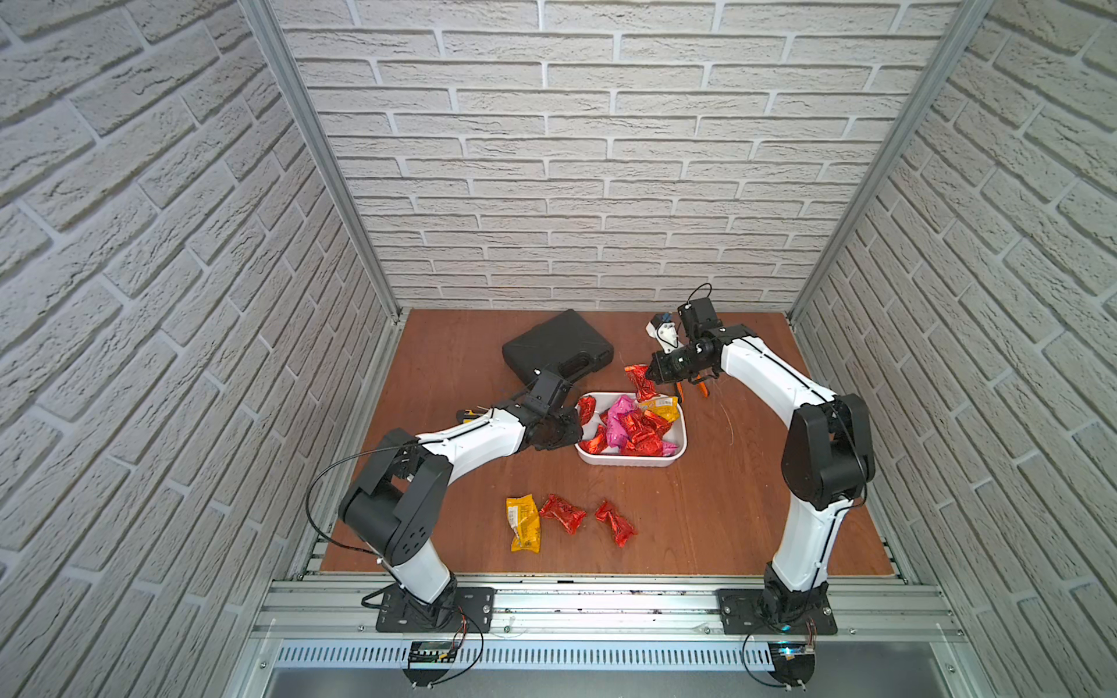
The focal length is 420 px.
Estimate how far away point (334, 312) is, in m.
0.965
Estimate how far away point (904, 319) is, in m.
0.858
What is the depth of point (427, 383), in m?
1.075
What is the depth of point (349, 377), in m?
1.041
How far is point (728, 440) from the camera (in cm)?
98.1
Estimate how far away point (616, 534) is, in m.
0.809
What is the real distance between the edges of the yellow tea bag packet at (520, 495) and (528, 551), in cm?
10.5
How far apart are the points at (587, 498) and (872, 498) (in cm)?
64.5
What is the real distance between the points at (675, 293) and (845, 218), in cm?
44.2
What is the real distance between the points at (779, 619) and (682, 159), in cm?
89.0
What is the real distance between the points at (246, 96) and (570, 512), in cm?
93.0
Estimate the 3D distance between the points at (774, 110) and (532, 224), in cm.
57.3
